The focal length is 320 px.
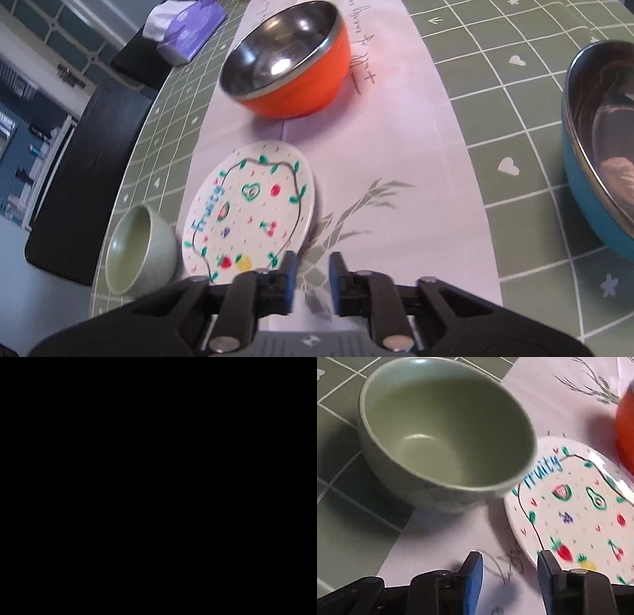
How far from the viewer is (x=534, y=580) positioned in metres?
0.185

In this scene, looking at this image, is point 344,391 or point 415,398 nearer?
point 415,398

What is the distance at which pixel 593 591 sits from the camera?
8.7cm

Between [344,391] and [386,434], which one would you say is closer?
[386,434]

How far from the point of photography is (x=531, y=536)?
0.196 meters

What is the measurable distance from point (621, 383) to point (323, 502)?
450 mm

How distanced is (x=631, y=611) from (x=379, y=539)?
4.99 inches

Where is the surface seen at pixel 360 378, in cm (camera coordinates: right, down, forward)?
(-9.0, -8.2, 22.8)

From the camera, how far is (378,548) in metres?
0.162

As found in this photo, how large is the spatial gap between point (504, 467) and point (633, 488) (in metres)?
0.148

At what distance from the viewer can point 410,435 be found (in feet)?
0.682

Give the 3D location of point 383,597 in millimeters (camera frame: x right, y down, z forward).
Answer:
(-28, 33, 90)

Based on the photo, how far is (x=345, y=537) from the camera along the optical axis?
0.518 ft

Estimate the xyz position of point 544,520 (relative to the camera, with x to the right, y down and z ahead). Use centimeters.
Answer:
(4.6, 2.3, 21.0)

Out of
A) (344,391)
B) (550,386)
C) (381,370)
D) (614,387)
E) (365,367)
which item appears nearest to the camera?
(381,370)

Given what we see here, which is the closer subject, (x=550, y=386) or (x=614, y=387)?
(x=550, y=386)

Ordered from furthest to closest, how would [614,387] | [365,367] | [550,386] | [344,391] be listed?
[614,387], [550,386], [365,367], [344,391]

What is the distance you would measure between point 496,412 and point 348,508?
4.16 inches

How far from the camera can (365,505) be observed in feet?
0.566

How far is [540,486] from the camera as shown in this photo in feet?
0.746

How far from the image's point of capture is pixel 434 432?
0.212 metres

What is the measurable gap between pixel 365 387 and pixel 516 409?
90 millimetres

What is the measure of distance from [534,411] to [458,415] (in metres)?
0.113
